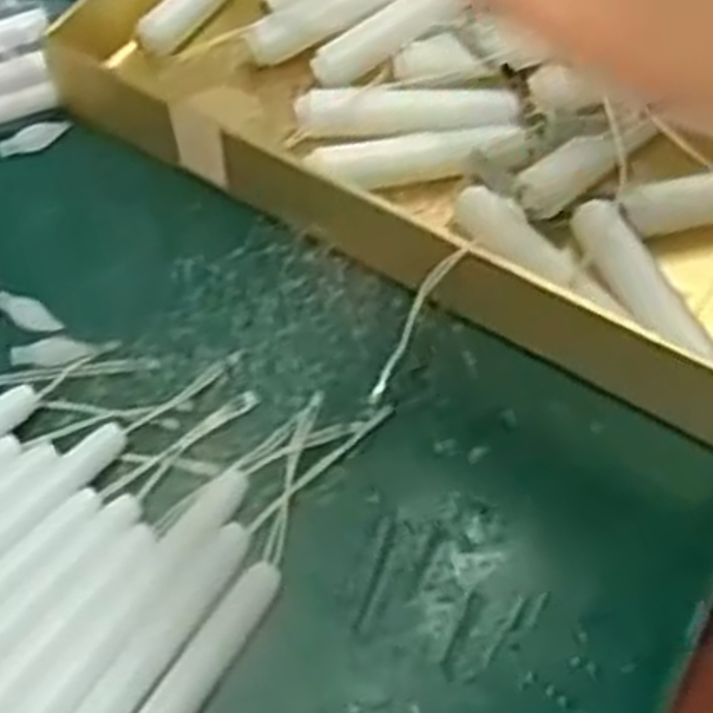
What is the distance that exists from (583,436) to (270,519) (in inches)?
4.44

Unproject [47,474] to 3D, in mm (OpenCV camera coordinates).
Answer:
(-107, 41, 401)

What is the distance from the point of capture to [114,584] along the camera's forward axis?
38.0 centimetres

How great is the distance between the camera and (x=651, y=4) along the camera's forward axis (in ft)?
1.014

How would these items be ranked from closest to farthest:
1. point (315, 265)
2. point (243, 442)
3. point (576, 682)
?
1. point (576, 682)
2. point (243, 442)
3. point (315, 265)

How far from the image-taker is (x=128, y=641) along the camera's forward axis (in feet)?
1.213

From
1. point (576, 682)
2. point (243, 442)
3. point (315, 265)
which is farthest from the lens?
point (315, 265)

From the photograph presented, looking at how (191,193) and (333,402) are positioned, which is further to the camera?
(191,193)

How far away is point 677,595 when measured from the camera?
1.276 feet

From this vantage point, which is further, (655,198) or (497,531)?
(655,198)

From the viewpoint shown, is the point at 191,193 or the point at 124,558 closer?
the point at 124,558

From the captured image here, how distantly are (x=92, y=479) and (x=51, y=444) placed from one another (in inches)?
0.79

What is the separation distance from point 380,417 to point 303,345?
0.043 metres

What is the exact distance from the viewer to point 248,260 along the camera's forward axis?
46.1 cm

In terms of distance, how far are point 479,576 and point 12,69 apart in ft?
0.939

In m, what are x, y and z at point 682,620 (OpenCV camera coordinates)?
(0.100, 0.081, 0.380)

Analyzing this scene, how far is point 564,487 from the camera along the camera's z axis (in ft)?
1.337

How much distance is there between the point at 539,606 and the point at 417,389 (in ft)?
0.284

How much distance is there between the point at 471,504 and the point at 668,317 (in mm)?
96

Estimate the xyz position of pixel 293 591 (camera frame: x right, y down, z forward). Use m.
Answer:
(-0.021, 0.077, 0.385)

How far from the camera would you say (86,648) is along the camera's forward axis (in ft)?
1.209

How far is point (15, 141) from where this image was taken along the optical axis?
48.9 cm

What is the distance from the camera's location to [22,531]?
0.390 metres
